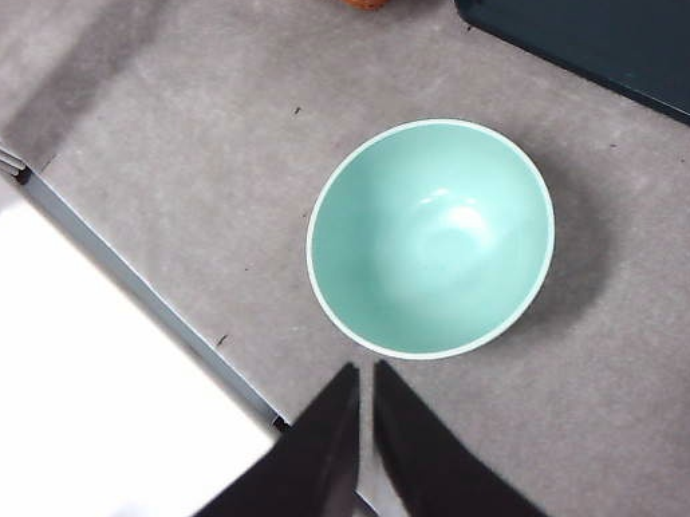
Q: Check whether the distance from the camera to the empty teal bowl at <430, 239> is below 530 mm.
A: yes
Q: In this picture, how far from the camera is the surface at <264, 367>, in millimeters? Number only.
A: 355
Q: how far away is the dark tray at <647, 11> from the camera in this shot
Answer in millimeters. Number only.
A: 329
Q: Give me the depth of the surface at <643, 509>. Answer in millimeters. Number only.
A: 267
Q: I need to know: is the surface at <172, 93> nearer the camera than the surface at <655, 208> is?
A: no
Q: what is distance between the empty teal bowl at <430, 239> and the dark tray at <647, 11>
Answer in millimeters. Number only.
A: 175
